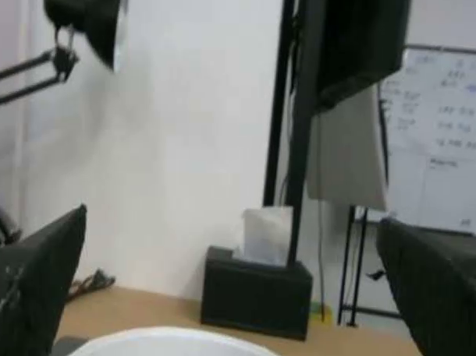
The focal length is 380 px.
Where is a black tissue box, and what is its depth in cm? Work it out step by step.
Location: (249, 296)
Endpoints: (203, 284), (310, 302)
Span in pixels = √((310 - 203)² + (302 - 284)²) = 109 px
True span ≈ 19.7 cm
Distance from the camera = focal length · true span / span in pixels = 380 · 19.7 / 109 = 68.7 cm
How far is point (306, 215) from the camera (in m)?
2.94
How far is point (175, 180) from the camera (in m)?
0.82
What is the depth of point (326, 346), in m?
0.70
